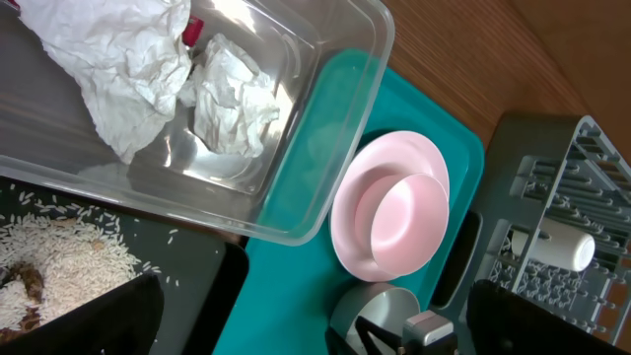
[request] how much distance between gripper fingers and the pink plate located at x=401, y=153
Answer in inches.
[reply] The fingertips are 12.6 inches from the pink plate located at x=401, y=153.
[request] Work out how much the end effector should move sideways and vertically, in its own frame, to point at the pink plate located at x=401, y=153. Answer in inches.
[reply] To line the gripper up with the pink plate located at x=401, y=153 in its own frame, it should move 4.1 inches to the right and 2.9 inches down.
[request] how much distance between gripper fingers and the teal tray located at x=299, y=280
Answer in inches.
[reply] The fingertips are 10.9 inches from the teal tray located at x=299, y=280.
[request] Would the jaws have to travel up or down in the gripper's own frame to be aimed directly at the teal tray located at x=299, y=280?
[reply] In gripper coordinates, pointing straight at the teal tray located at x=299, y=280 requires the gripper to move down.
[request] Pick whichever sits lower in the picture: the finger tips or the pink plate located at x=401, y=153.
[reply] The finger tips are lower in the picture.
